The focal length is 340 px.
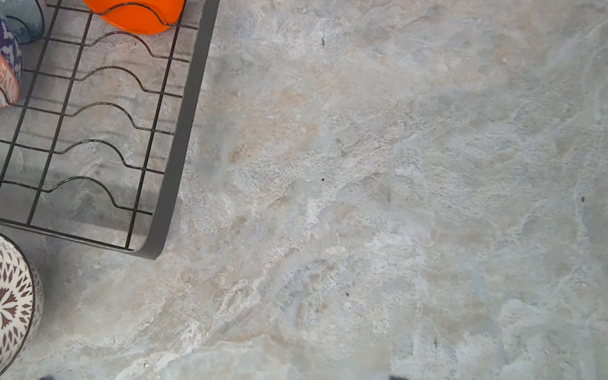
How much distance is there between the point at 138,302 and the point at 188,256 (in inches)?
2.25

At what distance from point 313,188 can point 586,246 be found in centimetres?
23.6

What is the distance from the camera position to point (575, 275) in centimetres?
35.2

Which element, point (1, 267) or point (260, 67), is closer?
point (1, 267)

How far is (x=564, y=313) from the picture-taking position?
0.341 m

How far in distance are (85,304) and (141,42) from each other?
0.803ft

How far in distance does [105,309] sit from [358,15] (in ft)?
1.213

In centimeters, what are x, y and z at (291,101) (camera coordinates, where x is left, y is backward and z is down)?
(1.6, -34.8, -8.1)

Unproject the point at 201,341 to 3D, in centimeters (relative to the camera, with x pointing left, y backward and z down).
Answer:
(8.8, -27.8, 12.1)

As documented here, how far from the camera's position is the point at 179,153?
0.875 ft

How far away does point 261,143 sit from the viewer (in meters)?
0.332

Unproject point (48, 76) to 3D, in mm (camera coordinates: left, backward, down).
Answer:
(255, -300, -108)

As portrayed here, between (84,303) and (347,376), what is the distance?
233 millimetres

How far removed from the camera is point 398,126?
36.1cm

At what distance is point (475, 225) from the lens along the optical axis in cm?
34.8

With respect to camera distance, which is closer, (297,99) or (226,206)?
(226,206)

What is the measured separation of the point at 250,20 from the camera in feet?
1.193

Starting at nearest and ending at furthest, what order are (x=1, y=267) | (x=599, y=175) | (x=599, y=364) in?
(x=1, y=267), (x=599, y=364), (x=599, y=175)

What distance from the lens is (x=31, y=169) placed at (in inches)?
11.07

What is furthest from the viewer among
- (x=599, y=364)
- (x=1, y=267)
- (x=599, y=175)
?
(x=599, y=175)

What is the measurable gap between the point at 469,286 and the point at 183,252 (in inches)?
9.80

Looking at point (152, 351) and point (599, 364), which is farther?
point (599, 364)

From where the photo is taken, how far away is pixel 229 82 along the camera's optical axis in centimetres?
34.2
